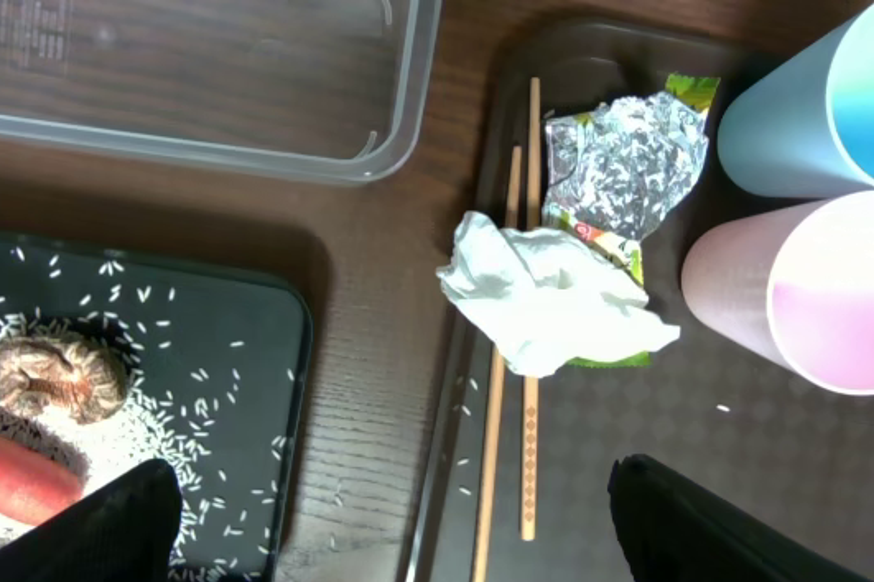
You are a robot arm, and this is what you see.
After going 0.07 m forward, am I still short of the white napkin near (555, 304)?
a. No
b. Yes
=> b. Yes
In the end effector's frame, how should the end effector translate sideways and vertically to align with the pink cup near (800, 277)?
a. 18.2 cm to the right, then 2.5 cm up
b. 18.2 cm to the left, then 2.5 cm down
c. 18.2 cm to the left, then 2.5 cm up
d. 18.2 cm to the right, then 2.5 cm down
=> d. 18.2 cm to the right, then 2.5 cm down
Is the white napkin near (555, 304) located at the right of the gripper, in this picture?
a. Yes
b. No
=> a. Yes
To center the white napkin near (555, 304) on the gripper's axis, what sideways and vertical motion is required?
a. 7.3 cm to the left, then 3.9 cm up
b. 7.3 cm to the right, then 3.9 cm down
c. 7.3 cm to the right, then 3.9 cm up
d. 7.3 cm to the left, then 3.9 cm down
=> b. 7.3 cm to the right, then 3.9 cm down
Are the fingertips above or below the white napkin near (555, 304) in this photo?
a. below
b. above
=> a. below
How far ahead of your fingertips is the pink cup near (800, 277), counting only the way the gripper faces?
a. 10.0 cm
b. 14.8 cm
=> b. 14.8 cm
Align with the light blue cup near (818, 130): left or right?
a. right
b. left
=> a. right
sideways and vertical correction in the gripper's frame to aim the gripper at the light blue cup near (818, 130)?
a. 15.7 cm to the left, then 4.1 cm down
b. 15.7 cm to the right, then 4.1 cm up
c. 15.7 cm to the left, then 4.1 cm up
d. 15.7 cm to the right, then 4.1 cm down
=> b. 15.7 cm to the right, then 4.1 cm up
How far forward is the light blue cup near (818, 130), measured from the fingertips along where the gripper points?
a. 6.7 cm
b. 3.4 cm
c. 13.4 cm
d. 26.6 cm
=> c. 13.4 cm
